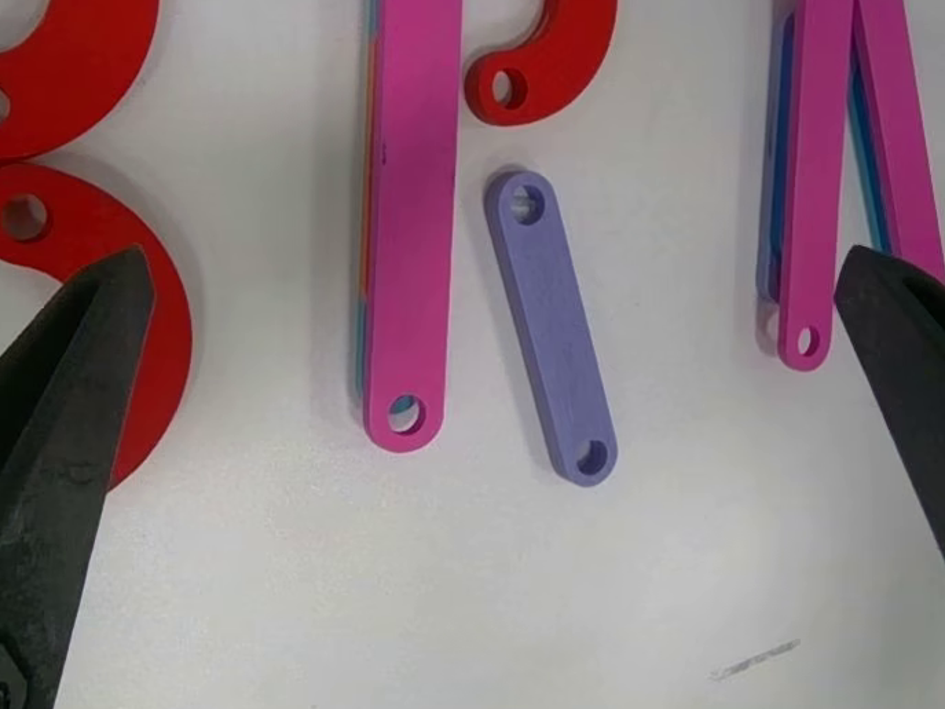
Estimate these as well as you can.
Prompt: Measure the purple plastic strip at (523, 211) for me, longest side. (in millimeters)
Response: Around 86mm, longest side.

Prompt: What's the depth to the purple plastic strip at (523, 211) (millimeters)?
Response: That's 229mm.

